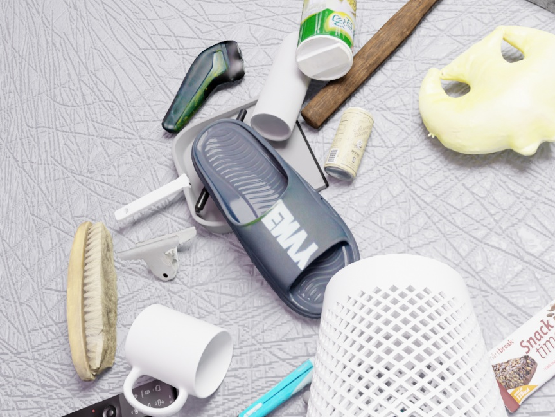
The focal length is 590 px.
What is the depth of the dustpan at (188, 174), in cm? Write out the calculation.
Opposite edges: (116, 220), (305, 135)
Real size parallel to the image plane ≈ 26.0 cm
Size in the image = sqrt((305 - 116)^2 + (220 - 135)^2) = 207 px
Depth = focal length * real size / size in the image = 590 * 26.0 / 207 = 74.1 cm
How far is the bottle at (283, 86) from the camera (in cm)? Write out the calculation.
Opposite edges: (298, 32), (259, 133)
Real size parallel to the image plane ≈ 13.8 cm
Size in the image = sqrt((298 - 259)^2 + (133 - 32)^2) = 108 px
Depth = focal length * real size / size in the image = 590 * 13.8 / 108 = 75.4 cm
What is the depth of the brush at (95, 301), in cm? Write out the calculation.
Opposite edges: (91, 221), (91, 380)
Real size parallel to the image plane ≈ 19.1 cm
Size in the image = 380 - 221 = 159 px
Depth = focal length * real size / size in the image = 590 * 19.1 / 159 = 70.9 cm
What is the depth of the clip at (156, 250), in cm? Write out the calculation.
Opposite edges: (117, 256), (196, 232)
Real size parallel to the image plane ≈ 10.1 cm
Size in the image = sqrt((196 - 117)^2 + (256 - 232)^2) = 83 px
Depth = focal length * real size / size in the image = 590 * 10.1 / 83 = 71.8 cm
